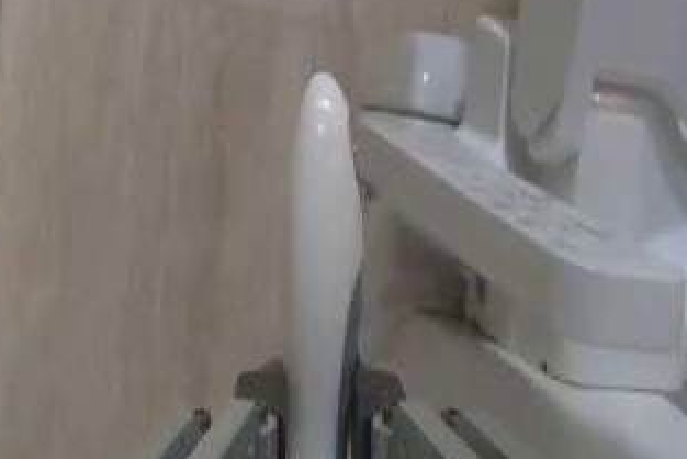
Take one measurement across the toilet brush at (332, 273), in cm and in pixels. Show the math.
Actual size ≈ 1.8 cm
Opposite edges: (290, 272), (358, 274)
Size in pixels = √((358 - 290)² + (274 - 272)²) = 68 px
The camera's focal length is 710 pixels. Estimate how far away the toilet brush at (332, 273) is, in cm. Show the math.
Distance from the camera = focal length · actual size / size in pixels = 710 · 1.8 / 68 = 18.8 cm
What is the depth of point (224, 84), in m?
0.781
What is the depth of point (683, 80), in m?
0.497
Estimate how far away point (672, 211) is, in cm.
53.3
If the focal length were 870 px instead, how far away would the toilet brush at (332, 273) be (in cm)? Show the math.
Distance from the camera = focal length · actual size / size in pixels = 870 · 1.8 / 68 = 23.0 cm
